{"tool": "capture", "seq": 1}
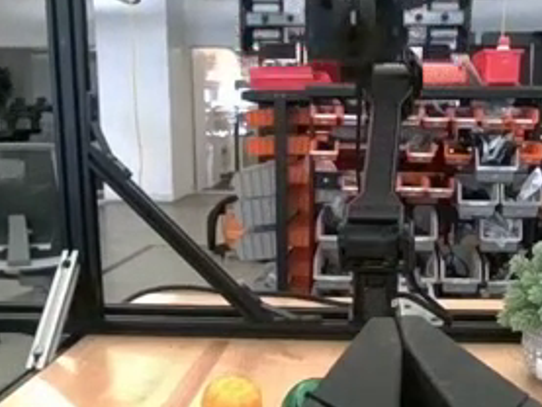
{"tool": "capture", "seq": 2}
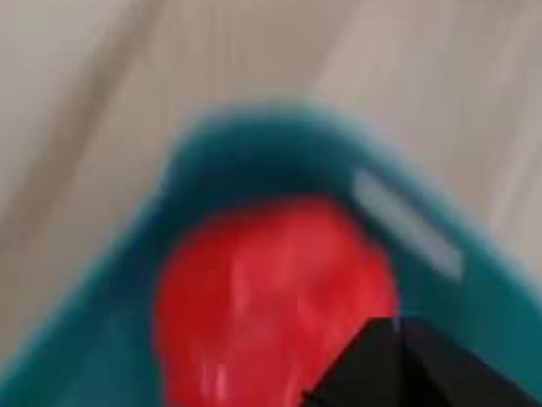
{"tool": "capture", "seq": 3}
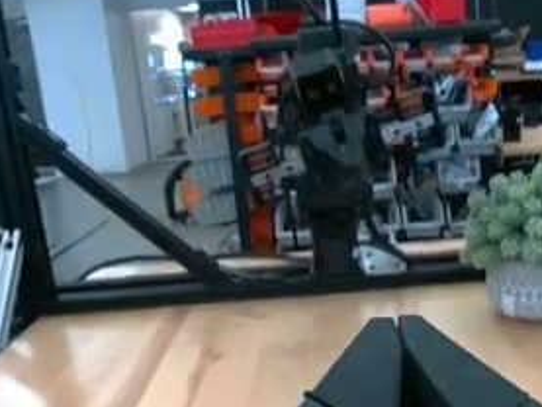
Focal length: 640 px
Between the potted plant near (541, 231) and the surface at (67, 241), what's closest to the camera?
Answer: The potted plant near (541, 231)
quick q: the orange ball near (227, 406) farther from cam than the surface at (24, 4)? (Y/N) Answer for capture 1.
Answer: N
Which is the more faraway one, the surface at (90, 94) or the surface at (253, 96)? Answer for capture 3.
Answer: The surface at (90, 94)
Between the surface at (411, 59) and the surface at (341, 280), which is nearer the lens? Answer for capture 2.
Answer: The surface at (341, 280)
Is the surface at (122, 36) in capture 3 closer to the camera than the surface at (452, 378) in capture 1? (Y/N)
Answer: N
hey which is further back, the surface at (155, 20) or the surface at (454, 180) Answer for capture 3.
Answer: The surface at (155, 20)
